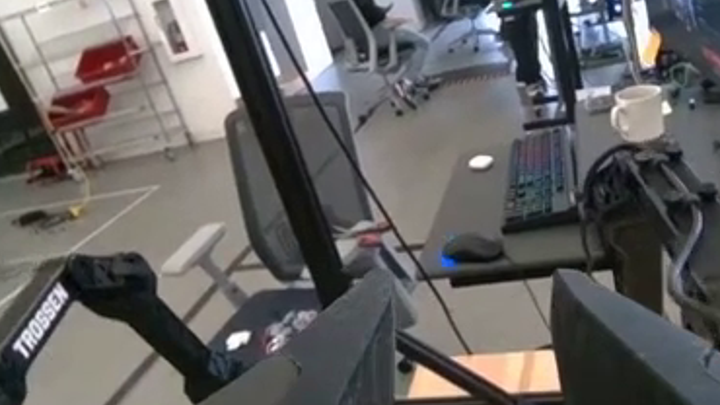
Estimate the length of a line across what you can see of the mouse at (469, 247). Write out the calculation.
True size ≈ 11.6 cm
Edges: (444, 247), (503, 247)
Apparent size = 503 − 444 = 59 px
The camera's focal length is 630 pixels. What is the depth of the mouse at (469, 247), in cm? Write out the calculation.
Depth = focal length × true size / apparent size = 630 × 11.6 / 59 = 123.9 cm
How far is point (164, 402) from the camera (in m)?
2.668
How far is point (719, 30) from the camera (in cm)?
99.4
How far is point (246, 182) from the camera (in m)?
1.844
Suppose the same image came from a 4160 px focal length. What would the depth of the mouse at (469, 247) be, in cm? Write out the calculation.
Depth = focal length × true size / apparent size = 4160 × 11.6 / 59 = 817.9 cm
